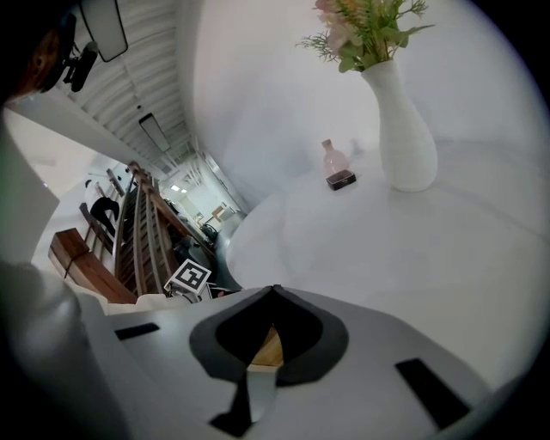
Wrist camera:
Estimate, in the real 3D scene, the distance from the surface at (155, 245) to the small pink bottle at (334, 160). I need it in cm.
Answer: around 185.5 centimeters
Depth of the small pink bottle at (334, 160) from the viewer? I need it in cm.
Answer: around 35.8 centimeters
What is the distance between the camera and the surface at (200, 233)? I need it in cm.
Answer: around 269.3 centimeters
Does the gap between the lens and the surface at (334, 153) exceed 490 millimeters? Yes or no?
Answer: no
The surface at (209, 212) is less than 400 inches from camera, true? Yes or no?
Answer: yes
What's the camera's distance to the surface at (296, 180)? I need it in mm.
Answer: around 559 millimeters
